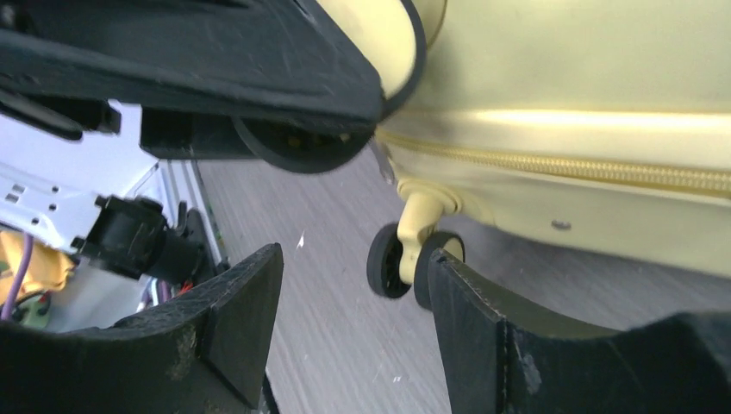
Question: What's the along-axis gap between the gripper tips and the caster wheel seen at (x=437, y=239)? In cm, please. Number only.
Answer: 4.5

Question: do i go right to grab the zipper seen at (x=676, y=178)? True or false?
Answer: true

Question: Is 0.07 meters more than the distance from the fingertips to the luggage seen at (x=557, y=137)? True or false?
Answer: false

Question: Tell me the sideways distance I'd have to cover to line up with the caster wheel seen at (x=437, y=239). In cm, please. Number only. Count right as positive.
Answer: 4.8

